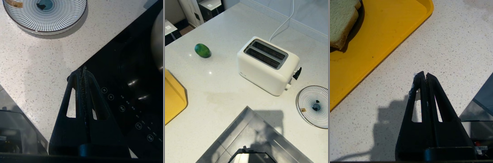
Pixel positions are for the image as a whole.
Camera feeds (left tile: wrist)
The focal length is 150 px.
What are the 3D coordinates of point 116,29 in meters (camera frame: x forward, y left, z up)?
(0.341, -0.078, 0.119)

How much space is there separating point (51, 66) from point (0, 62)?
0.102 m

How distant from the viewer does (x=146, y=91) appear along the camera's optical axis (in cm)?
30.2

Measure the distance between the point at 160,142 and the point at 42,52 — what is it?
279mm

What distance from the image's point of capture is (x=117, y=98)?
0.940ft

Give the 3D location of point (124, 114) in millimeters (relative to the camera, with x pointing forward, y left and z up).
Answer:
(278, -79, -62)

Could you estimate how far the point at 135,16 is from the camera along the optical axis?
1.179 feet

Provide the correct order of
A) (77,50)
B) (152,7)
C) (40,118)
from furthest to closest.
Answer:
(152,7) → (77,50) → (40,118)

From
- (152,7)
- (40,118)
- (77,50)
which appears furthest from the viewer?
(152,7)

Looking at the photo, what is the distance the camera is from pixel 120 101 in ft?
0.937

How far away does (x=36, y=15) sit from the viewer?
1.023ft

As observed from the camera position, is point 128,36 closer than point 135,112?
No

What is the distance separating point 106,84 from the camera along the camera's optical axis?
0.293 meters

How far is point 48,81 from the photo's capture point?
0.916 ft

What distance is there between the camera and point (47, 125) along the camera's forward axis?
0.256m

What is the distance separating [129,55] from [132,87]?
71 mm

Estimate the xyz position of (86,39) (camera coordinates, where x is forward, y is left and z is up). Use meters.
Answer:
(0.320, -0.010, 0.090)

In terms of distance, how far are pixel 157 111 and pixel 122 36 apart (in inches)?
6.70

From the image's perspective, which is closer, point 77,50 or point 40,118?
point 40,118

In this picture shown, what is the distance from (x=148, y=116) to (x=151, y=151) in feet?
0.196

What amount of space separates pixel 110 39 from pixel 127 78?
95 mm

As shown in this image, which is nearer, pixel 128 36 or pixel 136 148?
pixel 136 148

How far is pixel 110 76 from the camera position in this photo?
29.9cm
